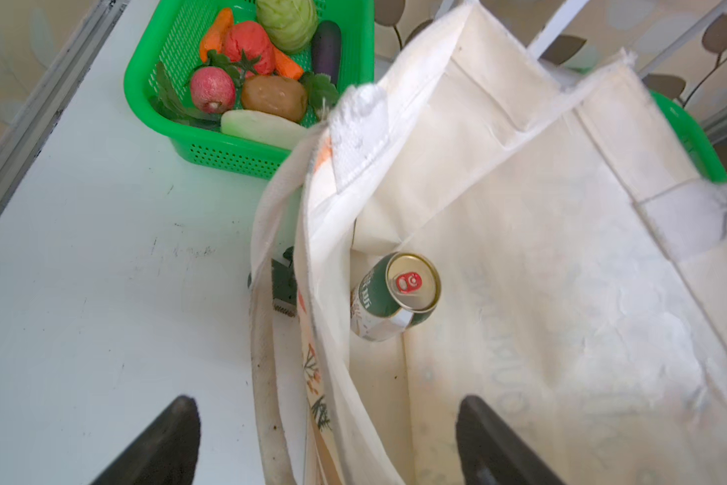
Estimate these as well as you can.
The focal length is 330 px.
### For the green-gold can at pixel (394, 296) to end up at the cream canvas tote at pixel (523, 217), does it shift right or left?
right

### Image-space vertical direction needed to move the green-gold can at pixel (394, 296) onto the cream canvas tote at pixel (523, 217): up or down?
up

